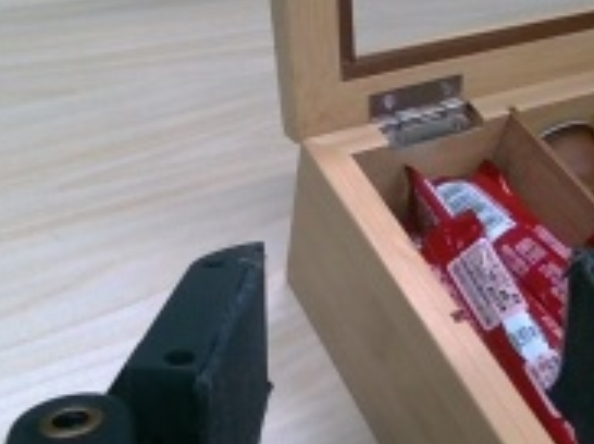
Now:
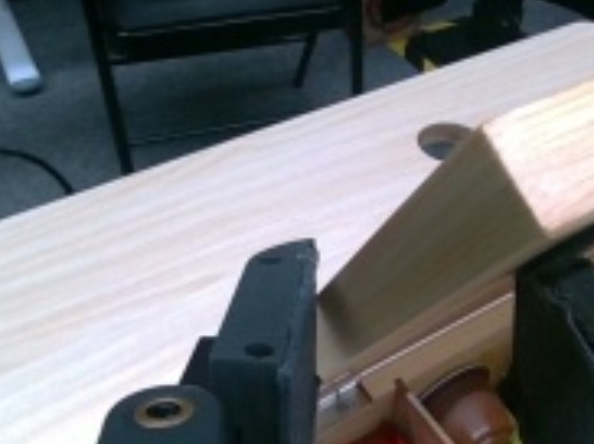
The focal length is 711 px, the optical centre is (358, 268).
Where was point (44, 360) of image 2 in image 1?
[99, 92]
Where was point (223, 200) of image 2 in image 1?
out of view
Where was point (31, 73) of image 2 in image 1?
out of view
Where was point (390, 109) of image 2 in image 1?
out of view
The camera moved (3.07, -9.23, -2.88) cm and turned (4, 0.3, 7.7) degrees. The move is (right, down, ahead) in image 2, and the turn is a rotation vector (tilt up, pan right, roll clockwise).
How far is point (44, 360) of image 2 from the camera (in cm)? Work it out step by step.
In image 1: (99, 92)
Lens distortion: small
Without the rotation = (99, 92) rotated by (-4, -0.3, -7.7) degrees = (80, 179)
Shift in y = 179 − 360 = -181 px
Pixels from centre = 179 − 268 = -89 px
Depth = (focal length × move down − pixels from centre × move ahead) / shift = (711 × (-9.23) − (-89) × (-2.88)) / (-181) = (-6562.53 − 256.32) / (-181) = -6818.85 / (-181) = 37.7 cm
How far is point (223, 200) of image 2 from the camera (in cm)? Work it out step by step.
In image 1: out of view, so can't triangulate
Depth ≈ 47.0 cm
